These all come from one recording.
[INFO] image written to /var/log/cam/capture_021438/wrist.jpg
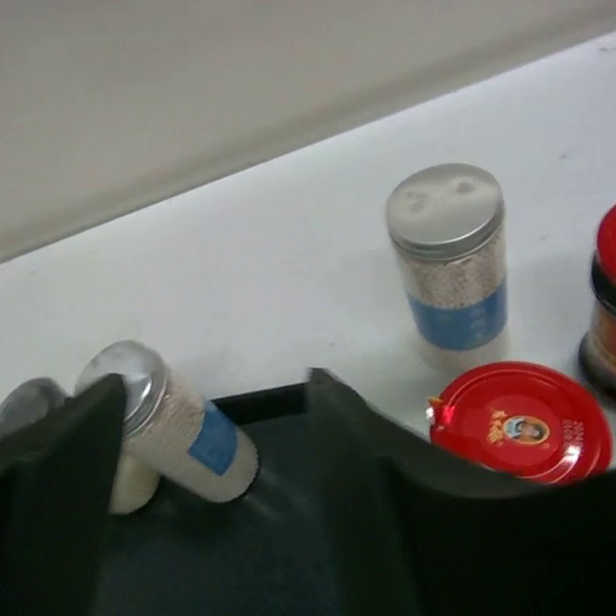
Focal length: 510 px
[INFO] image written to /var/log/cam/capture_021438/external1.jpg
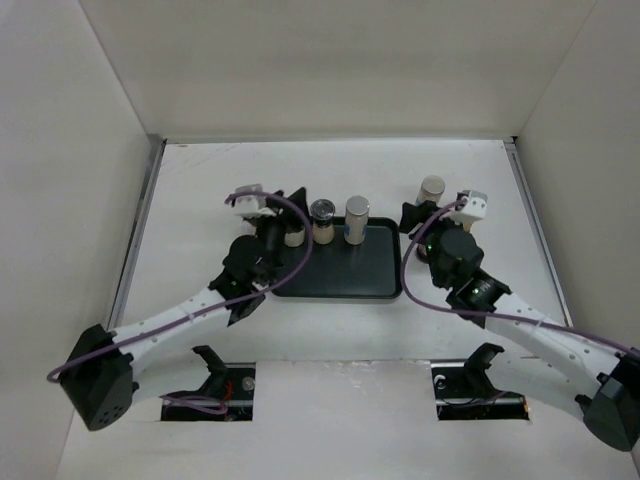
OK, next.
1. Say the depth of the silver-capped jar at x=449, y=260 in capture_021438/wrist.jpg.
I'd estimate 26.4 centimeters.
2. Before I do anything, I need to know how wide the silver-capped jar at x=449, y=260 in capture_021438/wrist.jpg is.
It measures about 5.6 centimeters.
